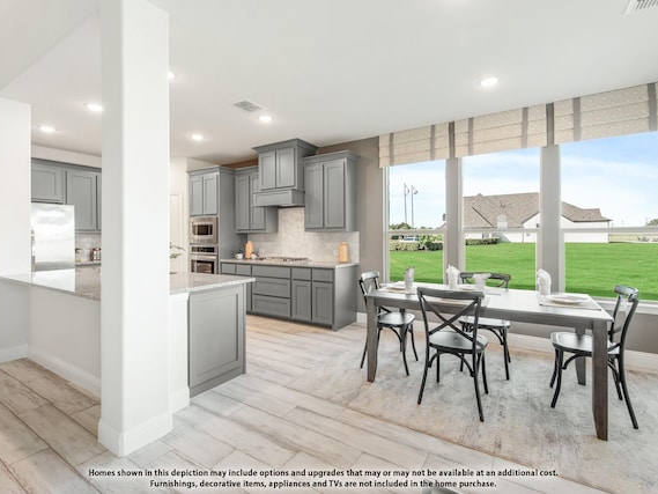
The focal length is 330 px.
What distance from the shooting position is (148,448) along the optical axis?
1965mm

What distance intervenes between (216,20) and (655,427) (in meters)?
4.05

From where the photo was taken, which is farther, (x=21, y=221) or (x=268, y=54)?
(x=21, y=221)

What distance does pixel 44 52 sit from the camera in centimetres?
247

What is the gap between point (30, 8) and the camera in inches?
98.2

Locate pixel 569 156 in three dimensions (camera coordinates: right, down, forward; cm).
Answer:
(270, -101, 380)

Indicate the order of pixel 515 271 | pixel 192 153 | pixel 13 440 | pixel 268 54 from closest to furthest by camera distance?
pixel 13 440 < pixel 268 54 < pixel 515 271 < pixel 192 153

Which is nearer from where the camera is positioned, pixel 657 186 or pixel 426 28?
pixel 426 28

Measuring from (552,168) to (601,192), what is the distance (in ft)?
1.80

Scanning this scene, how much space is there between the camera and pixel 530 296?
2944 millimetres

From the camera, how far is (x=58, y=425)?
2.18 metres

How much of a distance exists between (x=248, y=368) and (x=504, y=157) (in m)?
3.86

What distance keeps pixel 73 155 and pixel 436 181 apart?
5980 mm

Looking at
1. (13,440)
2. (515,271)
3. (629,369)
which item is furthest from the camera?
(515,271)

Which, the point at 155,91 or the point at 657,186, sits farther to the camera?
the point at 657,186

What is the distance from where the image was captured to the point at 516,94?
3.49 metres

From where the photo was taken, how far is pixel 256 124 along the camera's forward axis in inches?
172

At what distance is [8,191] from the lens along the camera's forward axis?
3255 mm

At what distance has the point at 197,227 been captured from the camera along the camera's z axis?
6038mm

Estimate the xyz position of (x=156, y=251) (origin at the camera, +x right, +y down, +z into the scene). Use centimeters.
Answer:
(-106, 3, 204)

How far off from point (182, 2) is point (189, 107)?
5.93 ft

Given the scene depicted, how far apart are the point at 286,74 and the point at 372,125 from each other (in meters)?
1.70

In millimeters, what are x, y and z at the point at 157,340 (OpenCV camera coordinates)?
(-1071, 585, 2066)
